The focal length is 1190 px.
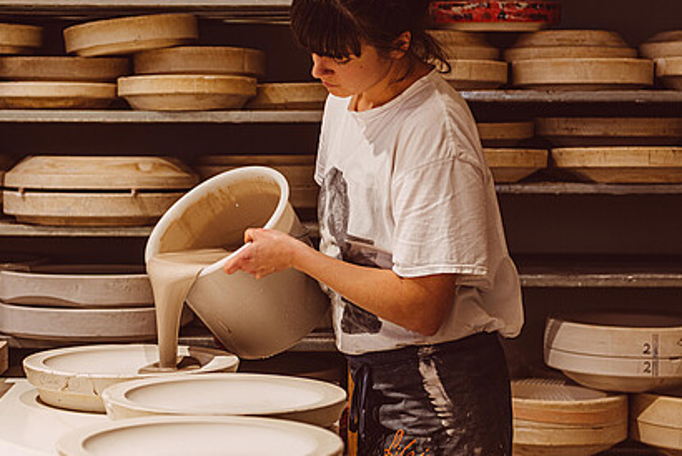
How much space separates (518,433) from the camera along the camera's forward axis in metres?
3.06

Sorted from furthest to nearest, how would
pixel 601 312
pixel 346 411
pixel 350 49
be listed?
pixel 601 312, pixel 346 411, pixel 350 49

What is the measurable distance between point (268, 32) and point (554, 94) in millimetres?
954

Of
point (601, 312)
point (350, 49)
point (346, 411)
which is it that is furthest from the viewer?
point (601, 312)

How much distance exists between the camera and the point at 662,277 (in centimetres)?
312

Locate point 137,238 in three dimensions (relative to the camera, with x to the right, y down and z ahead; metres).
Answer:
(-0.61, 0.03, 3.56)

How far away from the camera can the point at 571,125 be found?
312 cm

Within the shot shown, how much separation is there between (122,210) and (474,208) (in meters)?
1.43

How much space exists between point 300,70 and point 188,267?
5.46 ft

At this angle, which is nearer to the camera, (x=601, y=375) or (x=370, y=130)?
(x=370, y=130)

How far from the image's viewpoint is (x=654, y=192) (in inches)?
122

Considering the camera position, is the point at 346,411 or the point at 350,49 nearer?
the point at 350,49

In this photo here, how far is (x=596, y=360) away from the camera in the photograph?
3049mm

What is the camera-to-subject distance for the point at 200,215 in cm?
219

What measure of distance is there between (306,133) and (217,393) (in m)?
1.81

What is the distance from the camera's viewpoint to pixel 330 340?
3.06 m

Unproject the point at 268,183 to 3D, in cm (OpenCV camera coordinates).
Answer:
(-13, -8, 214)

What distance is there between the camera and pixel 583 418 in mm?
3020

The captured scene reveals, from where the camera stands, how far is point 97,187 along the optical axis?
3.01 metres

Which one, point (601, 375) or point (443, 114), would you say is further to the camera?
point (601, 375)

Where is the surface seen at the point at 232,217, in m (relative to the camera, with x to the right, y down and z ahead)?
(-0.21, -0.02, 2.23)

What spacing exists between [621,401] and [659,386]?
0.11 m

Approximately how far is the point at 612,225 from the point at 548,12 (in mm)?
825
